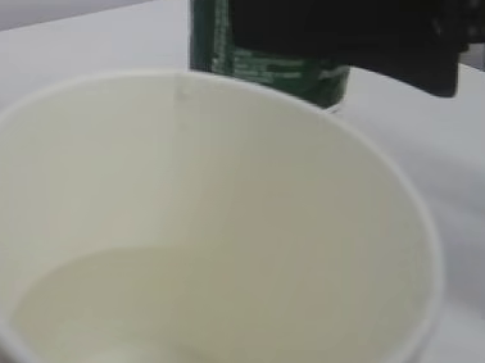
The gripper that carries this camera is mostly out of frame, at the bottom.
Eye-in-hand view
What's the z-distance of the cup at (191, 295) from the camera in inches? No need to be exact. Spell it out.
Five inches
